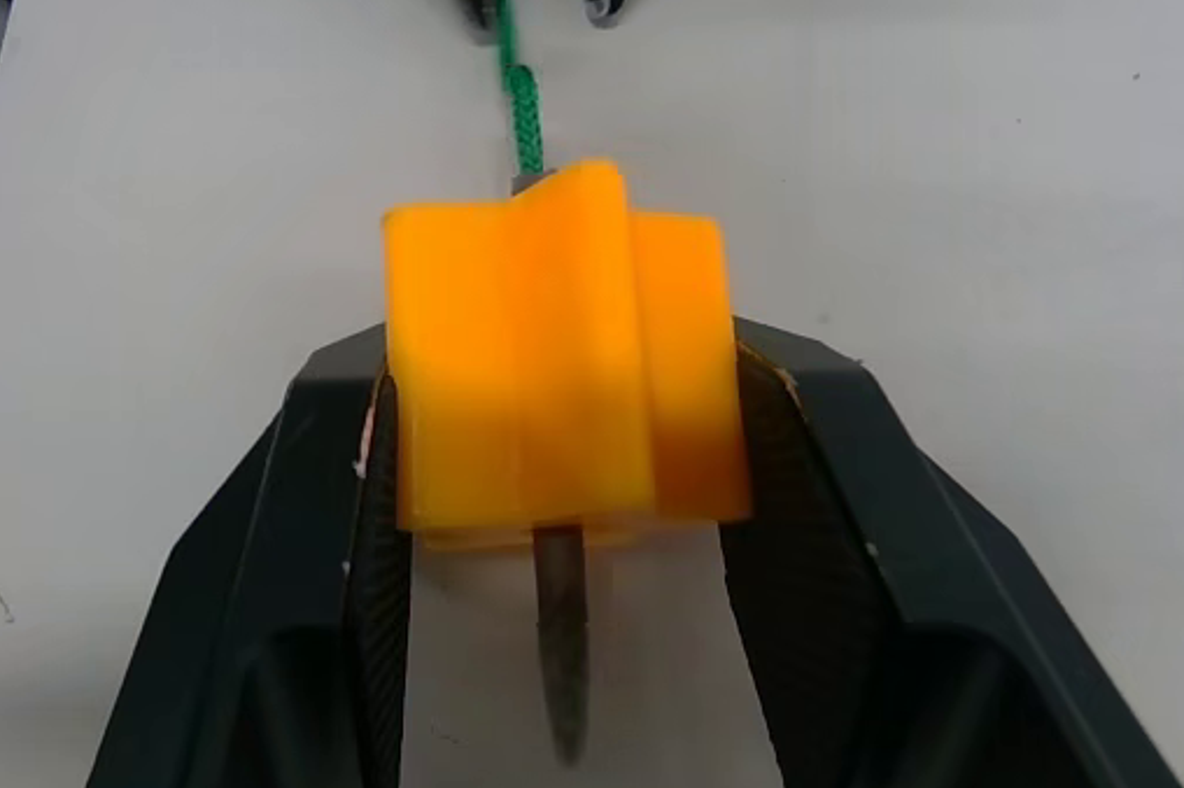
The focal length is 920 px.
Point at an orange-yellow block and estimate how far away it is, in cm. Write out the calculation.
Pixel: (558, 320)
Endpoints: (550, 176), (575, 520)
Apparent size = sqrt((575 - 550)^2 + (520 - 176)^2) = 345 px
Actual size: about 3.0 cm
Distance from the camera = focal length * actual size / apparent size = 920 * 3.0 / 345 = 8.0 cm
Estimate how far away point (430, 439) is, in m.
0.078
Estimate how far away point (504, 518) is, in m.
0.076
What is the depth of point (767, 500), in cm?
7.4
